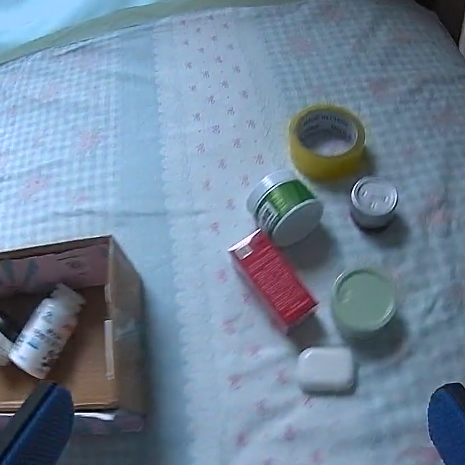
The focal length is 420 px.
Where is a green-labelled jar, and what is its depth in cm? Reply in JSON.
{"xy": [286, 207], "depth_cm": 41.9}
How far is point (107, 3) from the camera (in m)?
0.851
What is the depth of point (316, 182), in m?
0.498
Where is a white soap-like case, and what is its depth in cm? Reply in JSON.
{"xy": [324, 369], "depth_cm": 39.9}
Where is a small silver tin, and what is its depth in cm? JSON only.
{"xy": [375, 202], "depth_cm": 43.8}
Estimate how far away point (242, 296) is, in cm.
45.2
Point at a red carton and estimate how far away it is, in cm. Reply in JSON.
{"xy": [273, 281], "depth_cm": 41.6}
